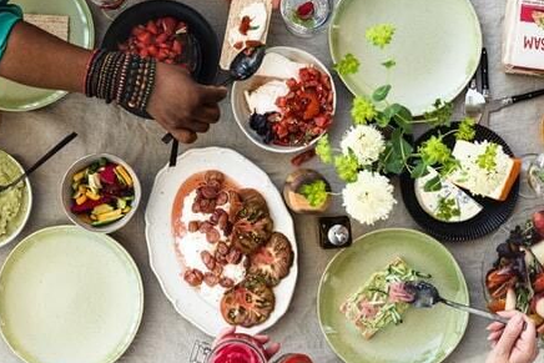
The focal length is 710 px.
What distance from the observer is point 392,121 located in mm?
1412

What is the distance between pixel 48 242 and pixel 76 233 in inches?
2.5

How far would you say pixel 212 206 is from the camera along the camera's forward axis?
55.6 inches

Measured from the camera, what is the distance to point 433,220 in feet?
4.77

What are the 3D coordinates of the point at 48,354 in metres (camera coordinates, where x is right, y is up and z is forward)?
(-0.46, -0.35, 1.43)

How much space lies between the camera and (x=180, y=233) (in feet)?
4.68

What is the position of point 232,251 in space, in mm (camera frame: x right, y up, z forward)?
(-78, -138, 1402)

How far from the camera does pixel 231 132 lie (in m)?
1.47

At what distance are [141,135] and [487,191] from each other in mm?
685

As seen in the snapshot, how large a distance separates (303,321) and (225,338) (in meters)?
0.23

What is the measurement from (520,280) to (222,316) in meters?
0.59

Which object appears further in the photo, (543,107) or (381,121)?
(543,107)

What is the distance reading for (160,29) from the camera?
141 centimetres

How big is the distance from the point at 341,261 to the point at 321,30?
0.48 metres

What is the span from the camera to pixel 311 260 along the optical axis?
1.46 metres

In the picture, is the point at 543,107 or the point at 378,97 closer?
the point at 378,97

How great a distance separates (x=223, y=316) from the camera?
1408 millimetres

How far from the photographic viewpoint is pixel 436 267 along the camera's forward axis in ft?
4.80

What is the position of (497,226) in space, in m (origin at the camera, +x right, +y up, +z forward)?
(0.45, -0.09, 1.47)

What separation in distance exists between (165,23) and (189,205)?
1.21 feet
